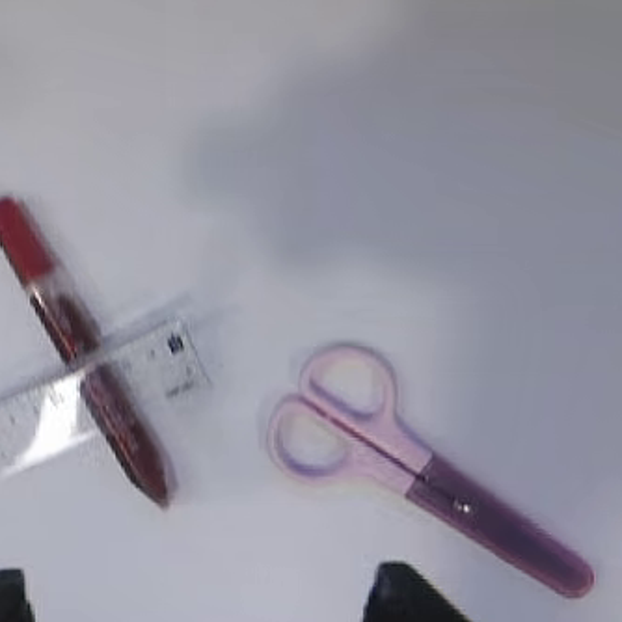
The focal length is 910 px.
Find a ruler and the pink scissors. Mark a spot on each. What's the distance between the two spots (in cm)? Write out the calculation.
Ruler: at (25, 427), depth ≈ 34.1 cm
Pink scissors: at (377, 449), depth ≈ 32.3 cm
Offset in the image plane ≈ 12.8 cm
Depth offset = 34.1 - 32.3 = 1.8 cm
Distance = sqrt(offset in the image plane^2 + depth offset^2) = sqrt(12.8^2 + 1.8^2) = 12.9 cm
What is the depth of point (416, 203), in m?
0.317
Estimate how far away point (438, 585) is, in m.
0.325
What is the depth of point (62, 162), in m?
0.339
